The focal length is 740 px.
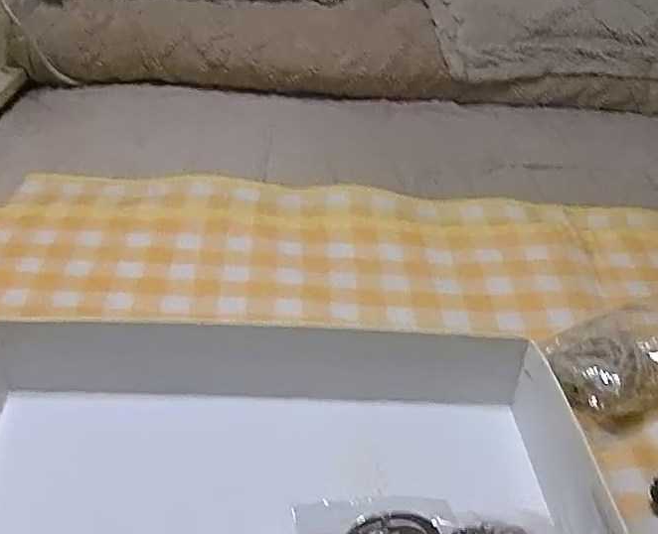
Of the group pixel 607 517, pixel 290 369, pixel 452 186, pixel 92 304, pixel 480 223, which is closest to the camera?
pixel 607 517

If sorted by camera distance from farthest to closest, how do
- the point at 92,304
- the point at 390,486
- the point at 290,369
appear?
the point at 92,304
the point at 290,369
the point at 390,486

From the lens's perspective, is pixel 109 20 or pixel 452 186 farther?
pixel 109 20

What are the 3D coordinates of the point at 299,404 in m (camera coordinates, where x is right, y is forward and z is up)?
(-0.017, 0.418, -0.078)

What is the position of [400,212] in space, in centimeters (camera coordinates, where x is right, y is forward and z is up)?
(5.9, 62.3, 4.6)

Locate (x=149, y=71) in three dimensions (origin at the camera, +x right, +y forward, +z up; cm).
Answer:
(-21.5, 85.9, 24.0)

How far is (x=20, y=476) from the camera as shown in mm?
349

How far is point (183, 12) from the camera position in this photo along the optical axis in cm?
85.3

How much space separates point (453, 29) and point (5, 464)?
72.5 cm

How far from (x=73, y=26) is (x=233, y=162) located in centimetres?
32.4

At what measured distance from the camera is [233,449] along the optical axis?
383 mm

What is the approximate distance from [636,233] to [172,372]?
0.424 metres

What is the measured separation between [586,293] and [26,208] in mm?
457

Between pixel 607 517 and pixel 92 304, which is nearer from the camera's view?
pixel 607 517

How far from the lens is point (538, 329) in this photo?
1.658 ft

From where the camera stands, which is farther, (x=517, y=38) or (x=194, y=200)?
(x=517, y=38)

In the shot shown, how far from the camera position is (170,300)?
1.644 feet

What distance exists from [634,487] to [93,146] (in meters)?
0.583

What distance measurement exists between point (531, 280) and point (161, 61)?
0.530 metres

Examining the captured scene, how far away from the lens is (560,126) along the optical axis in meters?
0.844

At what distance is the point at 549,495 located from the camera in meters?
0.363

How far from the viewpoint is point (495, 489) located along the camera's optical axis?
0.373 m

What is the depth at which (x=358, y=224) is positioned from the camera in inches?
23.74
